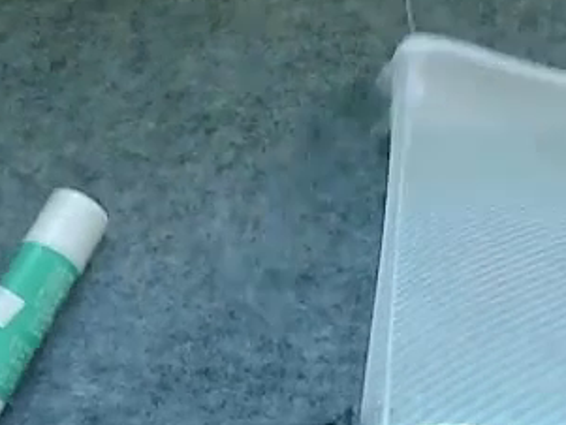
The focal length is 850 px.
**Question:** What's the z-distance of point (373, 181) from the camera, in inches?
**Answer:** 11.5 in

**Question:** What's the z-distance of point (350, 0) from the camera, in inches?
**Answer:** 13.7 in

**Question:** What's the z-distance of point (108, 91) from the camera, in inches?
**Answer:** 13.3 in

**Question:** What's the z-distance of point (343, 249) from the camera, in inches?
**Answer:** 11.0 in

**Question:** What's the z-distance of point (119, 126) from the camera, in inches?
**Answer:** 12.8 in

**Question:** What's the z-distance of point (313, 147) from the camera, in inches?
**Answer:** 12.1 in

